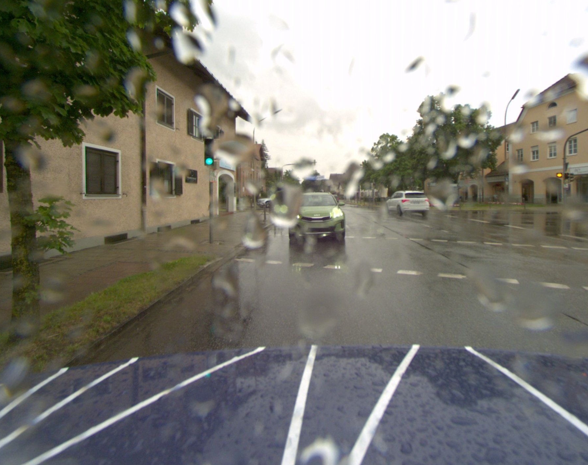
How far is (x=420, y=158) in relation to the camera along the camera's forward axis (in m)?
33.0

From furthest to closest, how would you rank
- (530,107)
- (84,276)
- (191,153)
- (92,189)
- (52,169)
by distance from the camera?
(530,107) → (191,153) → (92,189) → (52,169) → (84,276)

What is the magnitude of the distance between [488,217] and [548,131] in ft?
47.8

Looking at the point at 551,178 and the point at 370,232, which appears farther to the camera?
the point at 551,178

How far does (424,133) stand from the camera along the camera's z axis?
34.5 metres

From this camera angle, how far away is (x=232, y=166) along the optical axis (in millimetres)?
19211

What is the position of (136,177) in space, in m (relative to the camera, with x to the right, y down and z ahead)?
(-5.02, -1.80, 9.89)

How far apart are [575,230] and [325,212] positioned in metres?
31.8

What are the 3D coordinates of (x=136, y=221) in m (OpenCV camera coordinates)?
(-5.04, -0.41, 10.14)

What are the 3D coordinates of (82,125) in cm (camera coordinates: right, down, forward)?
(-237, -122, 345)

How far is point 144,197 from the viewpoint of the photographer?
10.3 metres

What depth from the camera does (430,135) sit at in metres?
32.9

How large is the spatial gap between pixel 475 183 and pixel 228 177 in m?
39.1

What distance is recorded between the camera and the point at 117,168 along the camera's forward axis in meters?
9.05

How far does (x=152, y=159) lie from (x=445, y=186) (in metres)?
31.3

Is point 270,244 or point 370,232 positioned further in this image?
point 370,232

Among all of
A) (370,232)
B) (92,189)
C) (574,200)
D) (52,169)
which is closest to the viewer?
(52,169)

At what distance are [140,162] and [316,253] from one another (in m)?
6.51

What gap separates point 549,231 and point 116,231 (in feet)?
128

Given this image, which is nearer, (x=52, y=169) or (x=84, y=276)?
(x=84, y=276)

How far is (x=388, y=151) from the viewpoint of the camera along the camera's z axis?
56920 millimetres

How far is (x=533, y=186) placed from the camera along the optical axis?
1360 inches

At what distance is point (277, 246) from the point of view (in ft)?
31.0
